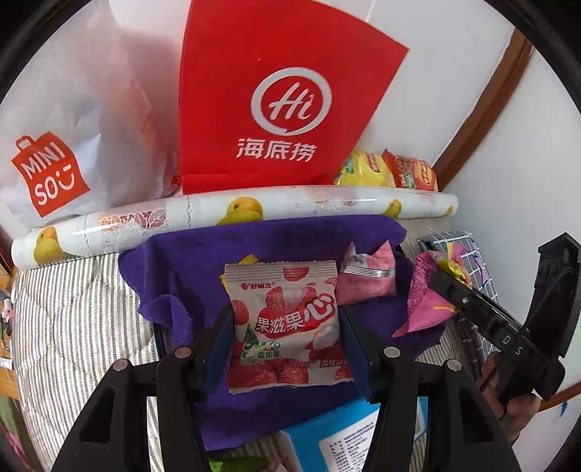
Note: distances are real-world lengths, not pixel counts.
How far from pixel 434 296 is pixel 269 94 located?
239 mm

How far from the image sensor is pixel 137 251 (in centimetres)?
19.9

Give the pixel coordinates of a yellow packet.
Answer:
[247, 261]

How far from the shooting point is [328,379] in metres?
0.098

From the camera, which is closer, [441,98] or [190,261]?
[190,261]

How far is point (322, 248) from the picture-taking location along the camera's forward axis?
0.292 meters

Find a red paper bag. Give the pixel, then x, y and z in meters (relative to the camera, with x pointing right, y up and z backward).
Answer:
(283, 105), at (-0.004, 0.149, -0.192)

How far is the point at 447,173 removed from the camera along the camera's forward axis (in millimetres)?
537

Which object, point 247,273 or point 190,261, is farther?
point 190,261

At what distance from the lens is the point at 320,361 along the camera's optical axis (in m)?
0.102

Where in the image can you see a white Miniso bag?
(69, 145)

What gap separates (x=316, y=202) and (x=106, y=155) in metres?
0.242

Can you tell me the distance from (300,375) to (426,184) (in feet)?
1.797

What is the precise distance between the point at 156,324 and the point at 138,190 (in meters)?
0.150

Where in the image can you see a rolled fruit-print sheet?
(236, 214)

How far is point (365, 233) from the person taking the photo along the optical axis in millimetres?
312

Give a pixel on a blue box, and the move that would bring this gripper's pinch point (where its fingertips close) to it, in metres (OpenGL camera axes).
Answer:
(356, 435), offset (0.059, -0.119, -0.003)

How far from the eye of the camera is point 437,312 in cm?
15.3

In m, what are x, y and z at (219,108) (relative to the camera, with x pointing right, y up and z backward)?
(-0.065, 0.139, -0.176)

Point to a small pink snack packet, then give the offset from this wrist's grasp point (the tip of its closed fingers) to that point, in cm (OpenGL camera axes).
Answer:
(366, 279), offset (9.5, 0.2, -12.1)

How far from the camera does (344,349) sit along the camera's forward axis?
0.101m

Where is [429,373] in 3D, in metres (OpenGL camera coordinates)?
(0.055, -0.047, -0.064)

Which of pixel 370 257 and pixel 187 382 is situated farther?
pixel 370 257
